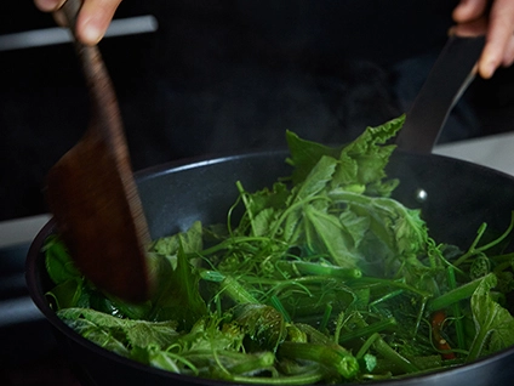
Is the wooden spatula blade at pixel x=101, y=219 more distant from the camera than 990 millimeters?
Answer:
No
If I'm looking through this camera, how far away is the spot at x=29, y=356 in millimeters? A rough figure will do.
Answer:
Around 833 millimeters
From this vantage point, how far off is the spot at x=354, y=299 in millimeters? A rough figure will do.
Answer:
Around 755 millimeters
Quick one: depth of the spot at x=67, y=180 in millimeters? A rough figure will do.
Answer:
Around 724 millimeters
